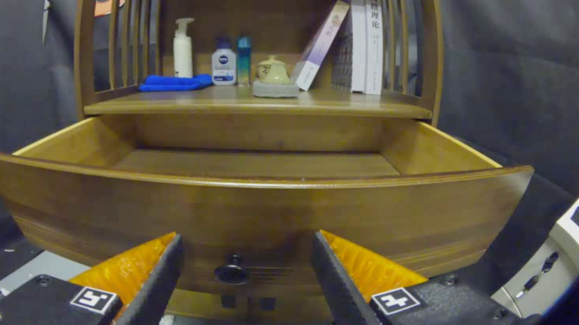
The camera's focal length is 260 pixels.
In camera coordinates, the surface at (94, 155) has a depth of 0.312 metres.
The range from the camera to the surface at (342, 227) is 0.161 metres.
The estimated depth of the surface at (357, 257) from the camera is 0.125 metres.
The surface at (142, 64) is at a depth of 0.491 metres.
The distance from the surface at (94, 155) to the surface at (345, 252) is 0.374 metres.
In this image, the depth of the surface at (345, 252) is roughly 0.133 metres.
As the crow flies, the surface at (283, 123) to the surface at (357, 257) is 0.357 metres.
